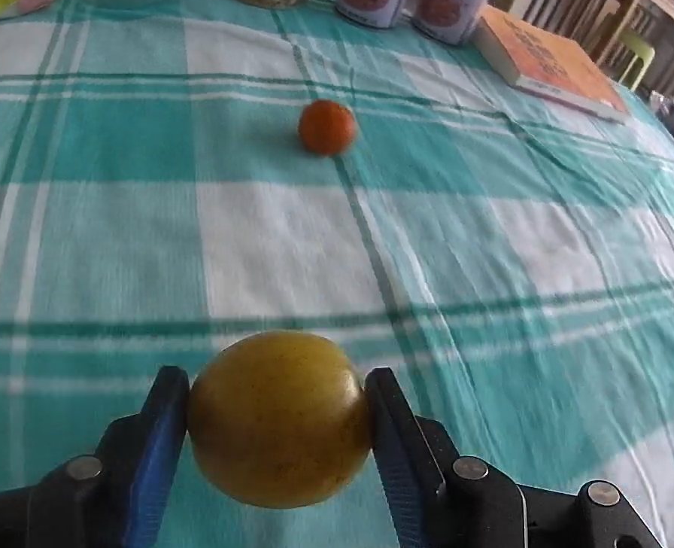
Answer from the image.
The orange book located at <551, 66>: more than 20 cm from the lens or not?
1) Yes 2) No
1) Yes
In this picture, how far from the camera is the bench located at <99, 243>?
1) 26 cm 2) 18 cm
2) 18 cm
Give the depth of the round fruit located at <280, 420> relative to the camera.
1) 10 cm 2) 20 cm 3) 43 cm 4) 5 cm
1) 10 cm
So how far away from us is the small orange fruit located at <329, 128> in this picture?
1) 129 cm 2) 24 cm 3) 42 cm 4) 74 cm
2) 24 cm
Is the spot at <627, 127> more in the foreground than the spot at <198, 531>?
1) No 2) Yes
1) No
